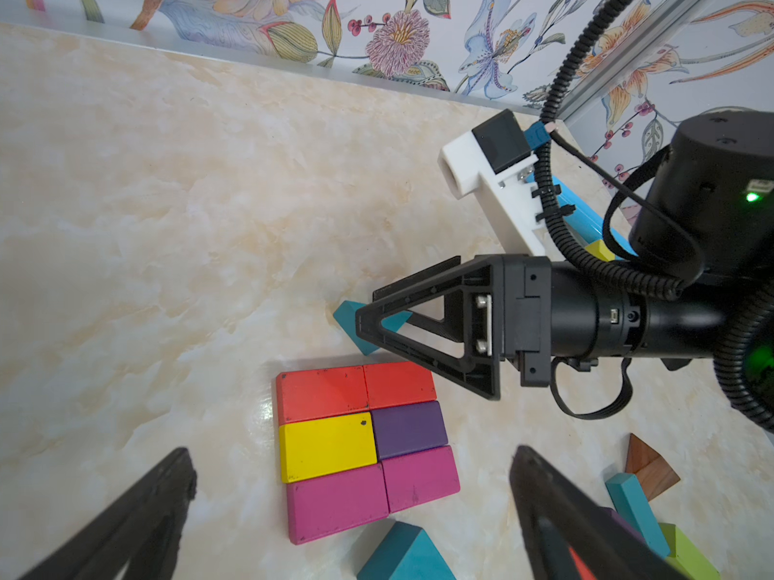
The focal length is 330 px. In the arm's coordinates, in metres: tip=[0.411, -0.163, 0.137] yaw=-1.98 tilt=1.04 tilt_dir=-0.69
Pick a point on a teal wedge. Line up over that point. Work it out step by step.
Teal wedge: at (401, 552)
Spot straight below the gripper: (265, 471)
Offset right in the picture ≈ 0.077 m
Offset up in the picture ≈ -0.039 m
Picture right, in the arm's axes = (cos(yaw), sin(yaw)) = (cos(-1.98), sin(-1.98)) = (-0.398, -0.917)
Picture up, in the arm's axes = (-sin(yaw), cos(yaw)) = (0.917, -0.398)
Move = offset right · picture right + offset up · picture up = 0.077 · (-0.398, -0.917) + (-0.039) · (0.917, -0.398) = (-0.066, -0.055) m
Target = tip + move = (0.411, -0.163) + (-0.066, -0.055) = (0.345, -0.218) m
Length of the move = √((-0.066)² + (-0.055)²) = 0.086 m
Lined up before moving (within 0.02 m)? 0.086 ≥ 0.02, so no
